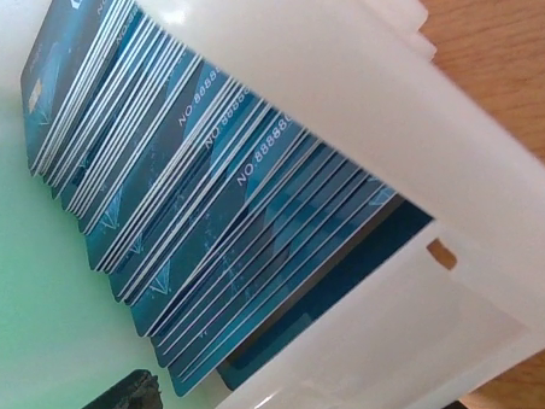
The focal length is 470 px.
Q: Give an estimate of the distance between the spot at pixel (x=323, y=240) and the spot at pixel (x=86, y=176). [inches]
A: About 3.3 inches
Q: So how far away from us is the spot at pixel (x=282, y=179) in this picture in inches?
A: About 4.0 inches
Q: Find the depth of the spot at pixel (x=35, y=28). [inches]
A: About 6.4 inches
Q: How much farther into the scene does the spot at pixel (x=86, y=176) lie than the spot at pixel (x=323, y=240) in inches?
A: About 1.9 inches
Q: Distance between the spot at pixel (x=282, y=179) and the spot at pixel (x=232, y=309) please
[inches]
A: About 1.4 inches
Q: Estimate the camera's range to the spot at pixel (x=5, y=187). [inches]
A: About 5.8 inches
